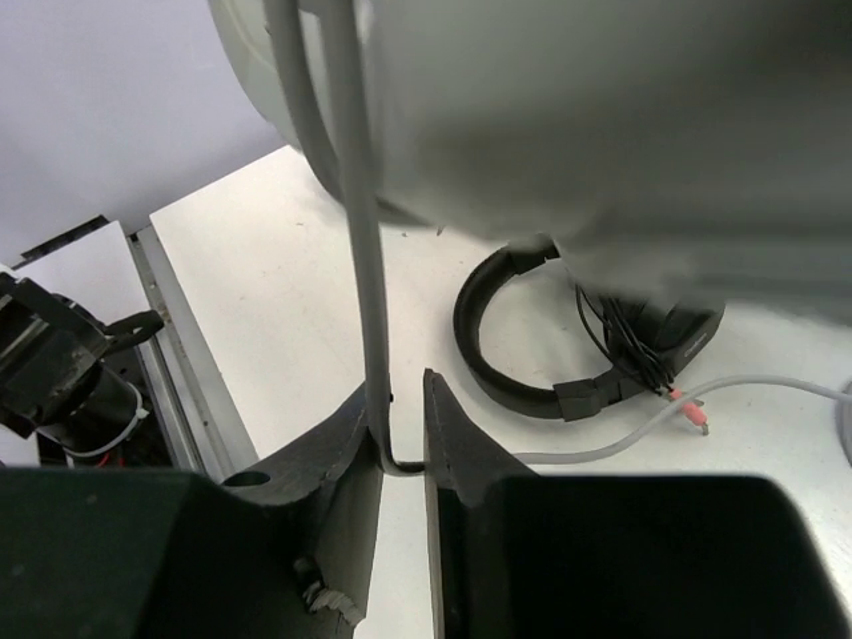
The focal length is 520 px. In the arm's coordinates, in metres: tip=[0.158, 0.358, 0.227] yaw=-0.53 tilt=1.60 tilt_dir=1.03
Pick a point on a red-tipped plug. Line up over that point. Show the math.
Red-tipped plug: pixel (692, 412)
Going straight down, the gripper lands at: (482, 585)
Error right in the image ~ 0.139 m
Error up in the image ~ 0.086 m
Image right, in the arm's axes = (cos(yaw), sin(yaw)) = (cos(-0.53), sin(-0.53)) = (0.863, -0.506)
Image up, in the arm's axes = (-sin(yaw), cos(yaw)) = (0.506, 0.863)
Move = error right * image right + error up * image up = 0.139 * (0.863, -0.506) + 0.086 * (0.506, 0.863) = (0.163, 0.004) m
New position = tip + move = (0.158, 0.358) + (0.163, 0.004) = (0.321, 0.362) m
Length of the move = sqrt(0.163**2 + 0.004**2) = 0.163 m
Lined up before the move (within 0.02 m)? 0.163 >= 0.02, so no
